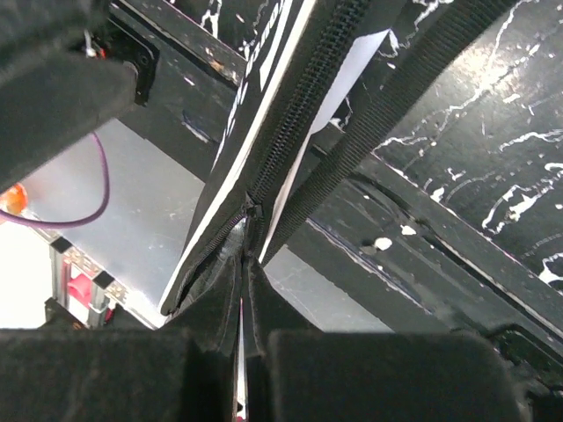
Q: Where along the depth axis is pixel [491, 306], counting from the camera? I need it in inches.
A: Around 14.0 inches
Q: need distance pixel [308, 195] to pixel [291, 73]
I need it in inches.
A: Around 2.4 inches
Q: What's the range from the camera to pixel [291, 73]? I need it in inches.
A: Around 4.3 inches
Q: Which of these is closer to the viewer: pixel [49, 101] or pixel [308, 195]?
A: Pixel [49, 101]
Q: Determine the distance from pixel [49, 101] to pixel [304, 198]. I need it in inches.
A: Around 3.9 inches
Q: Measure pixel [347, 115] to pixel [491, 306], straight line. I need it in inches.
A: Around 8.5 inches
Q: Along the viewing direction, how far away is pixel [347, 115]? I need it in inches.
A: Around 12.2 inches
